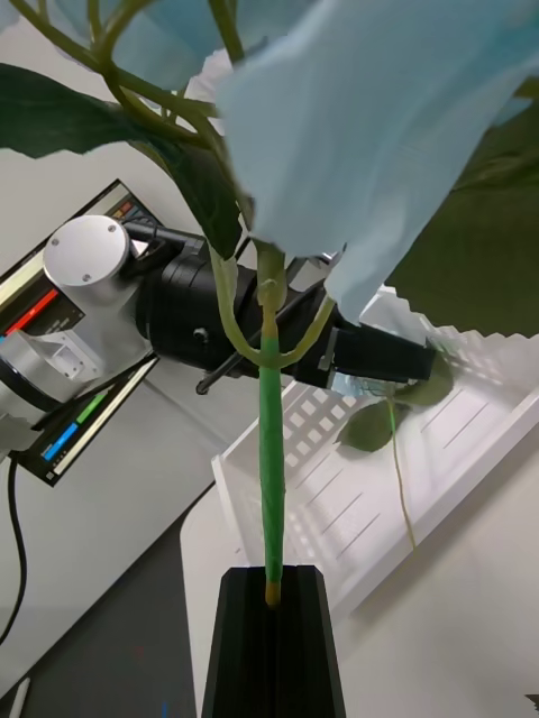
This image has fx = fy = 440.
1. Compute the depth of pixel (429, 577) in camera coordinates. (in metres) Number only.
0.42
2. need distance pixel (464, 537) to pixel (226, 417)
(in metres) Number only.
1.89
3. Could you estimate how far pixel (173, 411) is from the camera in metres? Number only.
2.17
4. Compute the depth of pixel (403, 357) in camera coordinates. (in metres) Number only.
0.33
